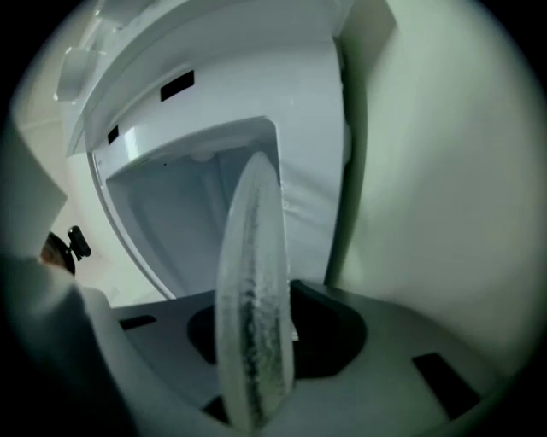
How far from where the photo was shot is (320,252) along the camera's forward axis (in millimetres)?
79

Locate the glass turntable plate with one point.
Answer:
[250,282]

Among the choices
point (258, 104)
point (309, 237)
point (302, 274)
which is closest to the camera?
point (258, 104)

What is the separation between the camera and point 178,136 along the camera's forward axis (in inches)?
2.44

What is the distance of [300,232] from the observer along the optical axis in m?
0.09

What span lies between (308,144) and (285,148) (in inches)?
0.56

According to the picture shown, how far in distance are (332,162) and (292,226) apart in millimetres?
48

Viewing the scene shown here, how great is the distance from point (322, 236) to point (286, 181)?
39 mm

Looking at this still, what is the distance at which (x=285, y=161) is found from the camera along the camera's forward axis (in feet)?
0.20

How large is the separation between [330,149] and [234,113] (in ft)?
0.17

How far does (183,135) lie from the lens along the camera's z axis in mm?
62

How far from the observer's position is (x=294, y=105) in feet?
0.17

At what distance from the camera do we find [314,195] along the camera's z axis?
0.205 ft

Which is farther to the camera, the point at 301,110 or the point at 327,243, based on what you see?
the point at 327,243

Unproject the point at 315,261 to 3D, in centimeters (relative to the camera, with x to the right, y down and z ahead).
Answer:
(2.8, 3.1, 8.7)

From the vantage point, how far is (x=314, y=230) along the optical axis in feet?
0.23

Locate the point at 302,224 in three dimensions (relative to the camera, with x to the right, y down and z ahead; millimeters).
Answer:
(17, 4, 85)
